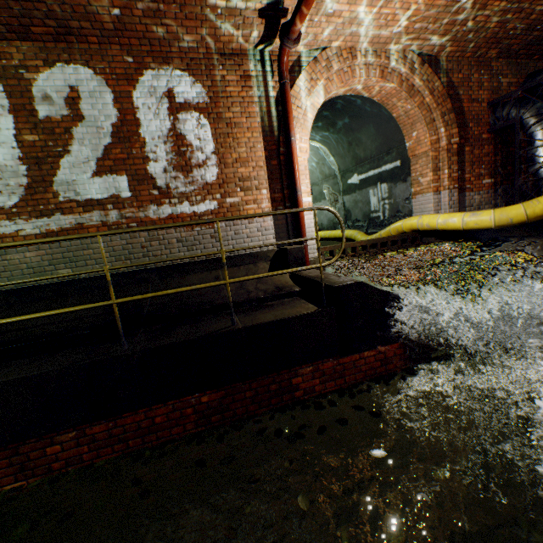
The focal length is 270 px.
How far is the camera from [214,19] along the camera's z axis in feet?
14.5

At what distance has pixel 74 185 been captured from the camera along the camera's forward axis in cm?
461

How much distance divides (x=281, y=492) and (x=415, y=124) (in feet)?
26.0

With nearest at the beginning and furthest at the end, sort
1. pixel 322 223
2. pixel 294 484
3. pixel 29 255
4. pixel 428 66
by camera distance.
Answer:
pixel 294 484
pixel 29 255
pixel 428 66
pixel 322 223

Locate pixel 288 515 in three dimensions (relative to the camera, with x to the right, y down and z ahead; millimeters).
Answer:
(247, 3464, 3855)

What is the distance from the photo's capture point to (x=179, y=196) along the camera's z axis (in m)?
5.07

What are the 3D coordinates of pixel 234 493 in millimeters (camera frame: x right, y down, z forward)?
(-487, 2930, 3586)

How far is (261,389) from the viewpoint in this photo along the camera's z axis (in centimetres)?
352

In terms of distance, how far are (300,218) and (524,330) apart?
4.41 meters

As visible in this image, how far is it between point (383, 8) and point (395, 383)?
6.35 meters

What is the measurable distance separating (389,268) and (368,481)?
14.1 ft

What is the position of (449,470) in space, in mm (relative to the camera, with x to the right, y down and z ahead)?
(3210, 3592, 4902)

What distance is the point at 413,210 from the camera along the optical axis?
7.28 meters

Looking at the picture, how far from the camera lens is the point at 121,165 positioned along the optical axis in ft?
15.6

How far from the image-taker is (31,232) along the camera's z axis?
14.8 feet

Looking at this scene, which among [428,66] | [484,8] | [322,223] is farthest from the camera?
[322,223]

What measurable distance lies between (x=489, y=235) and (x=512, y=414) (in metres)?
3.89

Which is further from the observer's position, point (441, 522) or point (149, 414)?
point (441, 522)

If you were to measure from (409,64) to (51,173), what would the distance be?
736cm

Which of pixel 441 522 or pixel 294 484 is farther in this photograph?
pixel 441 522

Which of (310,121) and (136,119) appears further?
(310,121)

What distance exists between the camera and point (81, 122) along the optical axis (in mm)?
4531

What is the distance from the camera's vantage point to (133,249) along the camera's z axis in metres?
4.96
